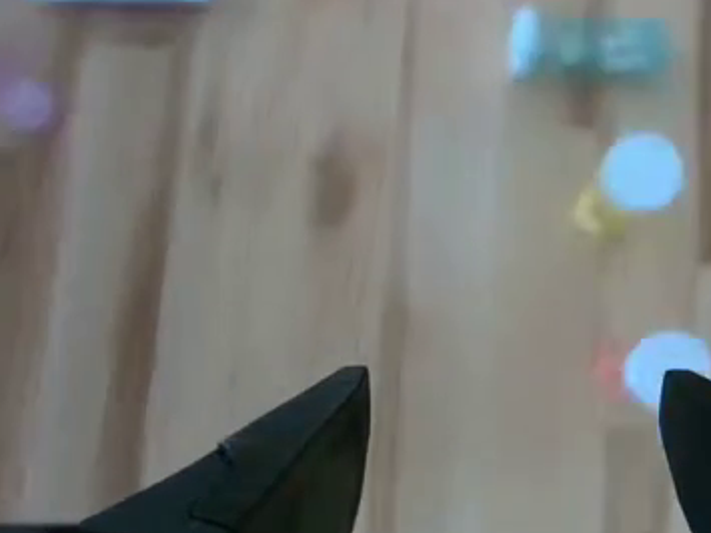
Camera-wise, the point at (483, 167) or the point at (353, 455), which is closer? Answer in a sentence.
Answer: The point at (353, 455) is closer.
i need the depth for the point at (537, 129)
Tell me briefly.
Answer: About 272 mm from the camera.
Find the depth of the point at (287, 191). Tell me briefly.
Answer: Estimated at 280 mm.
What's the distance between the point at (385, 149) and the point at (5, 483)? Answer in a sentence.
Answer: I get 198 mm.
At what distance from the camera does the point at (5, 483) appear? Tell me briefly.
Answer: Depth: 271 mm.
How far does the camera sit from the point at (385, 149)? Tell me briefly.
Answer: 278 mm from the camera.
